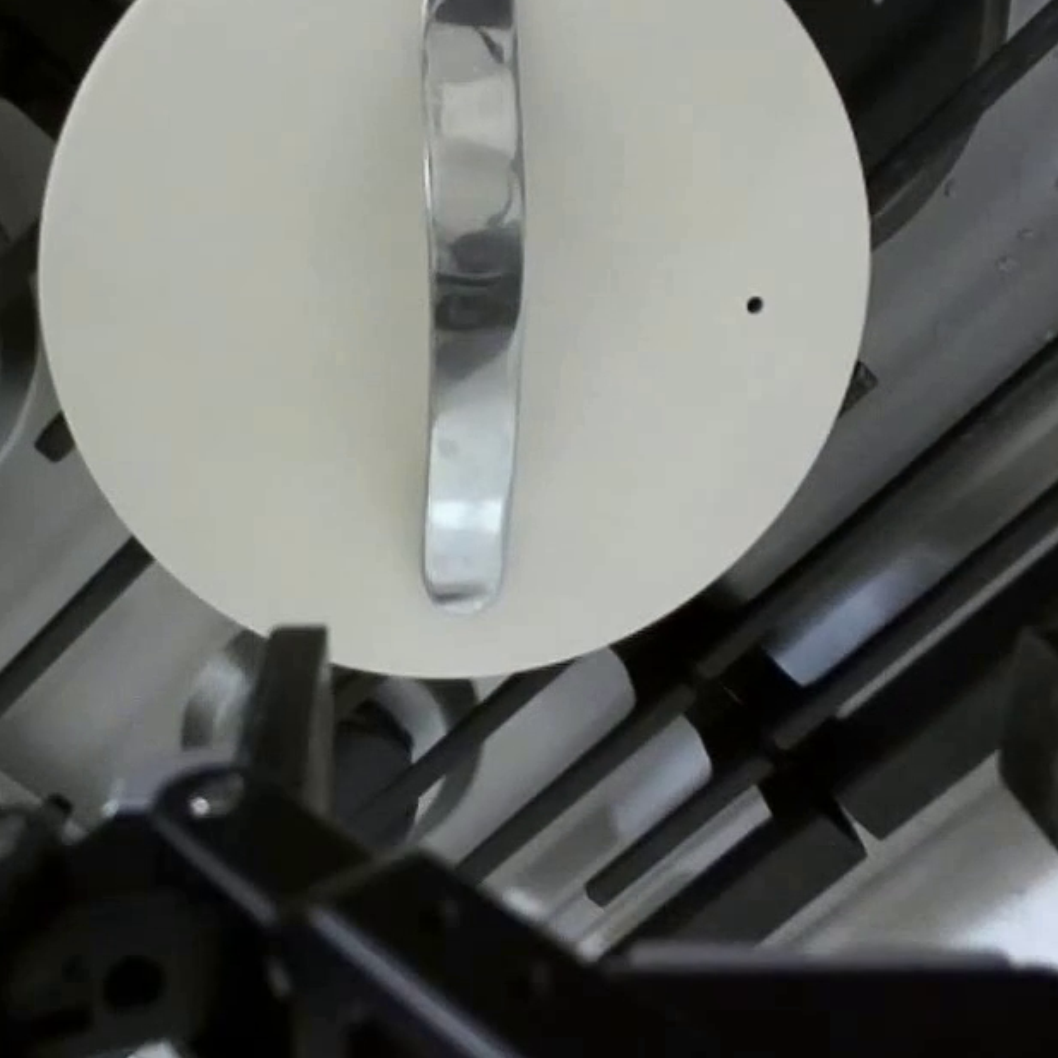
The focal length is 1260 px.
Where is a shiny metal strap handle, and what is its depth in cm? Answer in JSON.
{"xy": [467, 55], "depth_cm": 26.7}
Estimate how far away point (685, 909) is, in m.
0.385
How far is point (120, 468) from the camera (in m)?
0.309
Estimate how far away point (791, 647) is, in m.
0.371
